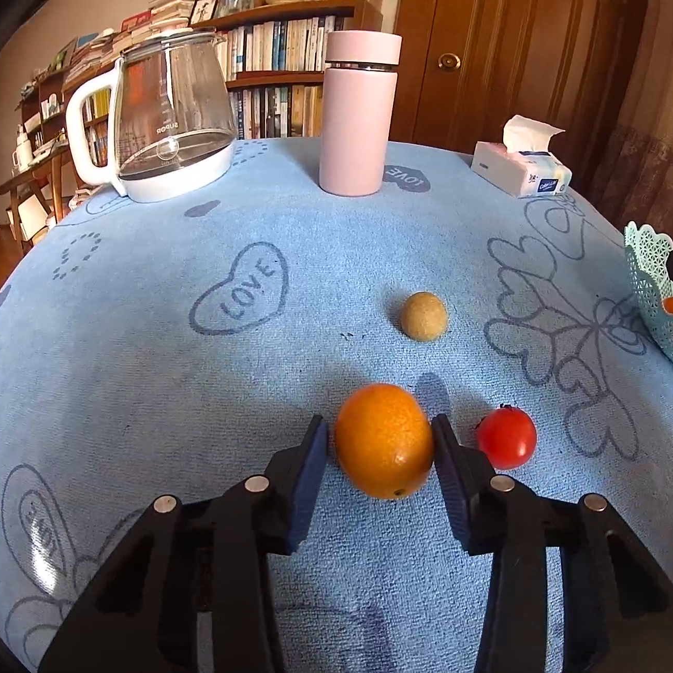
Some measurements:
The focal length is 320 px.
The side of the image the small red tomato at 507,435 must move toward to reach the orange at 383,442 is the left.
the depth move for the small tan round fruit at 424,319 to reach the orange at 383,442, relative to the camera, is closer
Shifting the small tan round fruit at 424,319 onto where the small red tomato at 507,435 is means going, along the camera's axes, 31 millimeters right, 51 millimeters down and 40 millimeters back.
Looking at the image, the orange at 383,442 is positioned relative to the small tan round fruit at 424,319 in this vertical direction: down.
